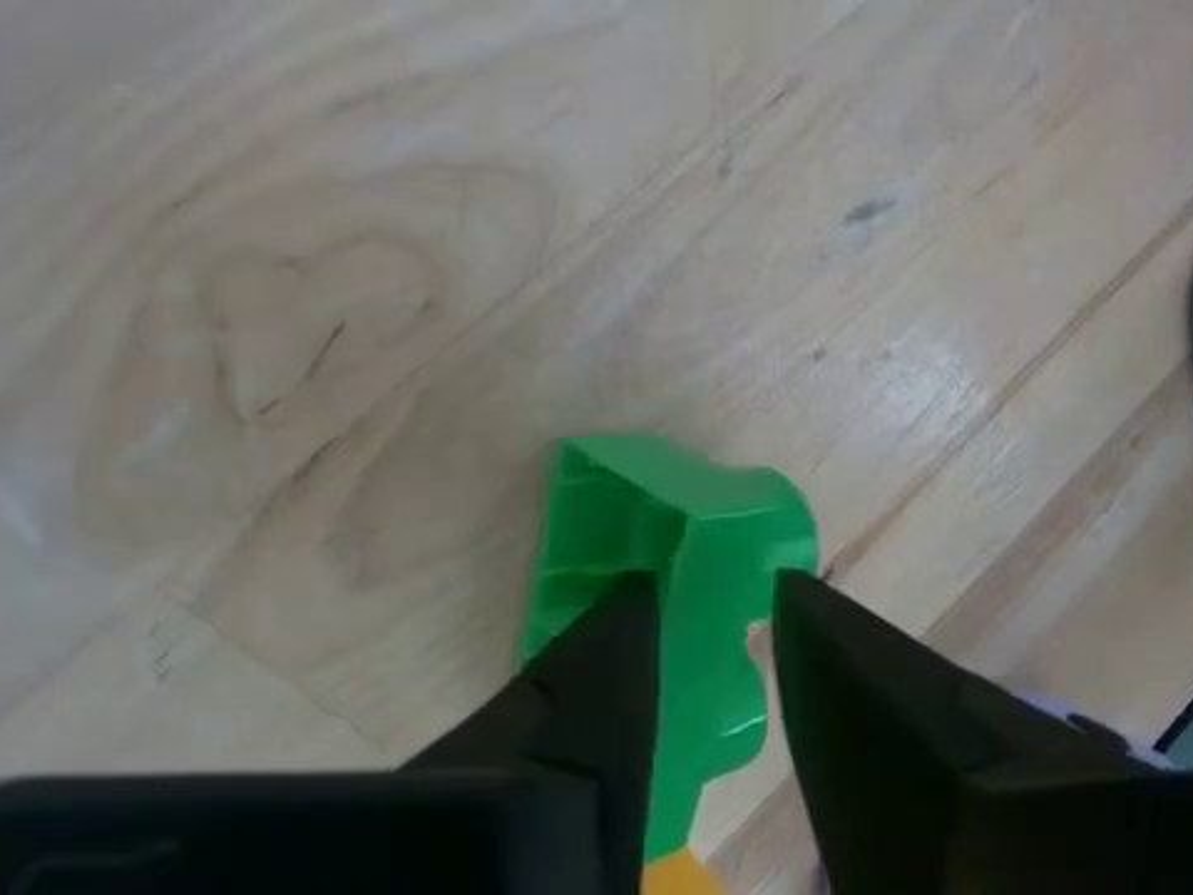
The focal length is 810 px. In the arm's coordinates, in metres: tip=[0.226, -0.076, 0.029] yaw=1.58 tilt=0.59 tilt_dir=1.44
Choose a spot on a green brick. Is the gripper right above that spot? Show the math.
Green brick: pixel (667, 560)
Spot straight below the gripper: (709, 596)
Gap right in the picture: about -0.007 m
Gap up in the picture: about 0.009 m
Picture right, in the arm's axes = (cos(yaw), sin(yaw)) = (cos(1.58), sin(1.58)) = (-0.009, 1.000)
Picture up, in the arm's axes = (-sin(yaw), cos(yaw)) = (-1.000, -0.009)
Move = gap right * picture right + gap up * picture up = -0.007 * (-0.009, 1.000) + 0.009 * (-1.000, -0.009) = (-0.009, -0.007) m
Goal = tip + move = (0.226, -0.076) + (-0.009, -0.007) = (0.217, -0.083) m
Length of the move = sqrt((-0.009)^2 + (-0.007)^2) = 0.011 m
Lined up (within 0.02 m)? 0.011 < 0.02, so yes
